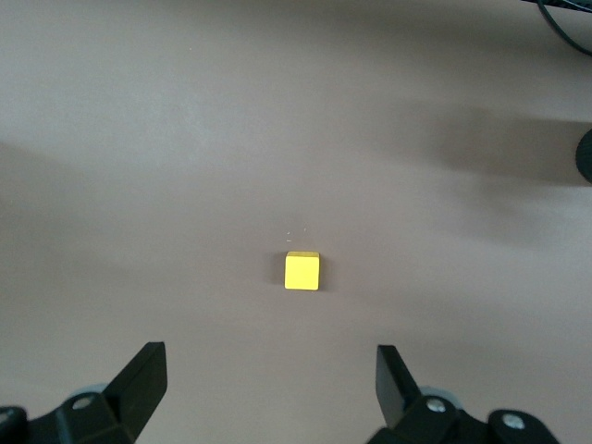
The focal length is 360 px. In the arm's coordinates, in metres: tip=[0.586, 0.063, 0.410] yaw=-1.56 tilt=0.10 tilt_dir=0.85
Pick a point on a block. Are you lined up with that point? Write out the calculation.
Block: at (302, 271)
Going straight down, the gripper lands at: (307, 247)
Gap right in the image ≈ -0.007 m
Gap up in the image ≈ -0.031 m
Image right, in the arm's axes = (cos(yaw), sin(yaw)) = (cos(-1.56), sin(-1.56)) = (0.011, -1.000)
Image up, in the arm's axes = (-sin(yaw), cos(yaw)) = (1.000, 0.011)
Move = gap right * image right + gap up * image up = -0.007 * (0.011, -1.000) + (-0.031) * (1.000, 0.011) = (-0.031, 0.007) m
New position = tip + move = (0.586, 0.063) + (-0.031, 0.007) = (0.555, 0.070) m
Distance to move = sqrt((-0.031)^2 + 0.007^2) = 0.032 m
Lined up (within 0.02 m)? 0.032 >= 0.02, so no
